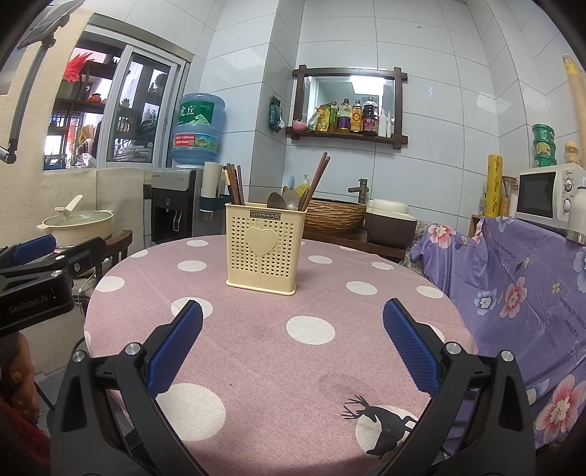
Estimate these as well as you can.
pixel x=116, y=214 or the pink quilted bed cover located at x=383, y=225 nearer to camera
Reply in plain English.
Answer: This image doesn't seem to have a pink quilted bed cover in it.
